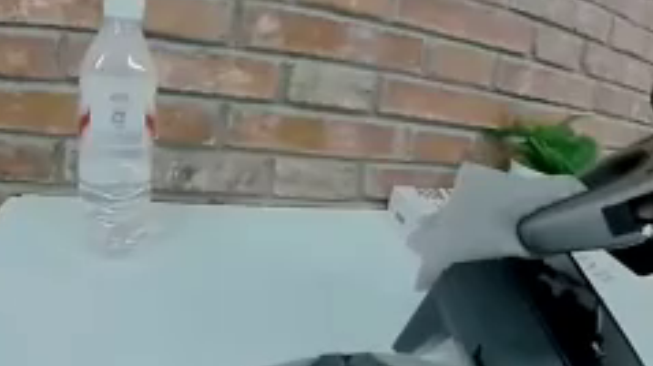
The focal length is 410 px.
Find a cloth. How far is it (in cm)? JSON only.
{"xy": [471, 228], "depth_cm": 27.5}
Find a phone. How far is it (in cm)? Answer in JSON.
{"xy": [542, 310], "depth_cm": 23.0}
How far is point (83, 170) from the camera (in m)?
0.313
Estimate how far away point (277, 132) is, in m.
0.492
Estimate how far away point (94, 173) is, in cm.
31.1
